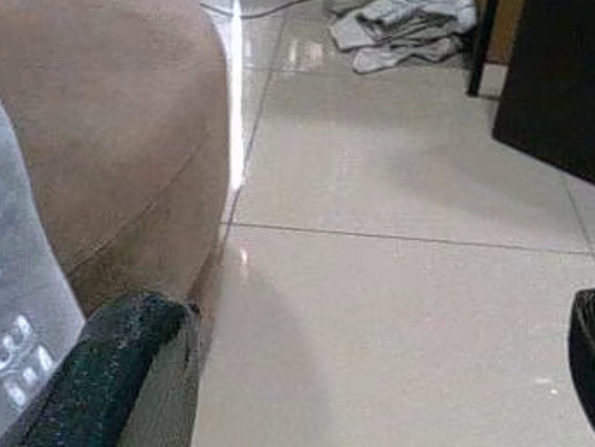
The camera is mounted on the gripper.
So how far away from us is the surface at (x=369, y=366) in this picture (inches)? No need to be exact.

32 in.

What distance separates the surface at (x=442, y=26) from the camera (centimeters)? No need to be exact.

150 cm.

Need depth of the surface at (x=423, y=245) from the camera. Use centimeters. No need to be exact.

100 cm.

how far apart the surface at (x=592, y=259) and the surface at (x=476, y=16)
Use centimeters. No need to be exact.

71 cm.

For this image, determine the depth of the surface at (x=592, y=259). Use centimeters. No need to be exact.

99 cm.

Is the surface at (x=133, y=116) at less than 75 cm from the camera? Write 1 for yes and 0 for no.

1

